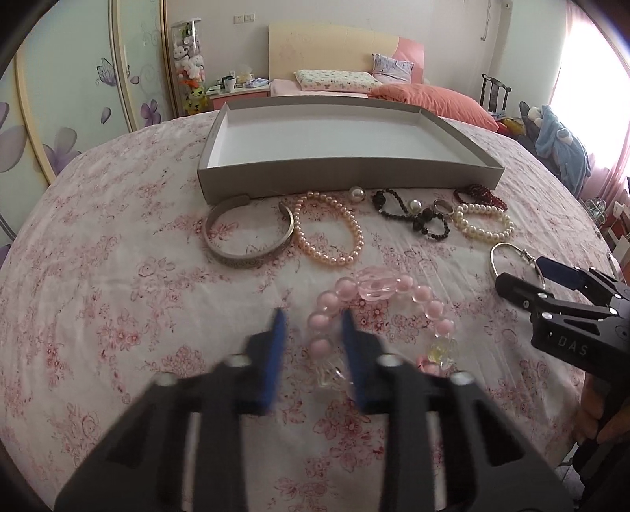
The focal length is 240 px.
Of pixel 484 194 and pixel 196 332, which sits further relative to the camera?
pixel 484 194

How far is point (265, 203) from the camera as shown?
18.8 centimetres

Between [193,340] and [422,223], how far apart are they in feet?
0.58

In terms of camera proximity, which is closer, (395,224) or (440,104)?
(395,224)

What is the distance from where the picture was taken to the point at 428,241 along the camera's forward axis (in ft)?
0.56

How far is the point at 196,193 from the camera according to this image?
0.20m

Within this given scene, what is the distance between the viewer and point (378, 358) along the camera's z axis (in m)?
0.08

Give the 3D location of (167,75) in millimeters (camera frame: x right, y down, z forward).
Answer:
(-1228, -1525, 1313)

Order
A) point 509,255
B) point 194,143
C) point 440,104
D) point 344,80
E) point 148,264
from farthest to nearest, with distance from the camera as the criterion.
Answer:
point 344,80 > point 440,104 > point 194,143 > point 509,255 > point 148,264

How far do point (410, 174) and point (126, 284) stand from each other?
246 mm

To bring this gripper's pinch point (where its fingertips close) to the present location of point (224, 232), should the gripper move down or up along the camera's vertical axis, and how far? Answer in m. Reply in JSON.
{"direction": "up", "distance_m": 0.053}

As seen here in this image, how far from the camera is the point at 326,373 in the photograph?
0.11m

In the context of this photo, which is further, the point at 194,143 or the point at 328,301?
the point at 194,143

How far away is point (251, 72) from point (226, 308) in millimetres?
2220

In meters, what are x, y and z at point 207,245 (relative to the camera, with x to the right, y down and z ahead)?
(-0.071, -0.007, 0.151)

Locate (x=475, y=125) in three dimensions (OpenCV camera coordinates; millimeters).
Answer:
(925, -752, 1001)

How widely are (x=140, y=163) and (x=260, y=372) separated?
0.31 meters

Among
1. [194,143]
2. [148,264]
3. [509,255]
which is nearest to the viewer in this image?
[148,264]

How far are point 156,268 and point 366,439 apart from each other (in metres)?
0.17

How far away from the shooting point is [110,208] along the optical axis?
183 mm

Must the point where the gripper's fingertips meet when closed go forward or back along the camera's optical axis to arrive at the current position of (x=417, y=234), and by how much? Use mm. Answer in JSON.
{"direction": "forward", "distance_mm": 45}

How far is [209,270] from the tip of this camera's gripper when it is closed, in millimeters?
74

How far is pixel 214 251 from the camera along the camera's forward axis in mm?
147

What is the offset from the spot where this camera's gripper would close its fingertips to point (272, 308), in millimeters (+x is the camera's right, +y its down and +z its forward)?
(-23, -6, 2)

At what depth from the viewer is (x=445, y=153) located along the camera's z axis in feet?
0.92

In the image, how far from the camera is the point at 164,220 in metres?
0.17

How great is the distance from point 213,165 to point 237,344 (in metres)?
0.17
